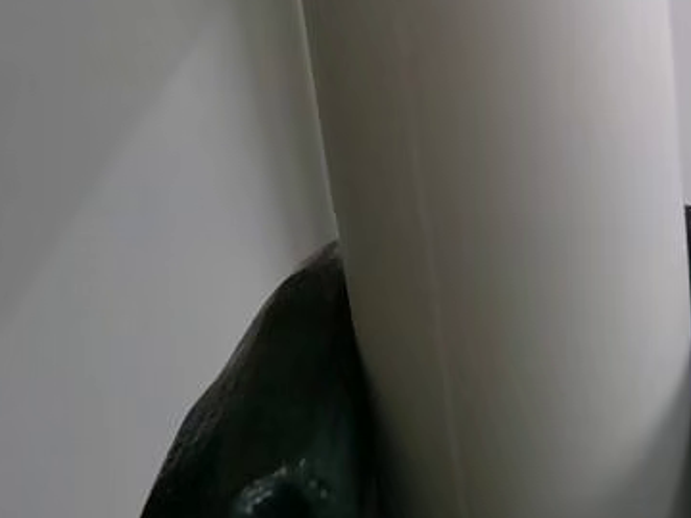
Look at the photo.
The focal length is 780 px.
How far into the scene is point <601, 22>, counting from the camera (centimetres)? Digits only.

6

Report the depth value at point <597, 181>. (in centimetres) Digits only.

6

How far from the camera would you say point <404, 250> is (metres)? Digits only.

0.06

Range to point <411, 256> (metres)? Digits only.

0.06

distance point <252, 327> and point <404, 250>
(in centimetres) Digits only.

2

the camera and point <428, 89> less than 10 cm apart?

yes

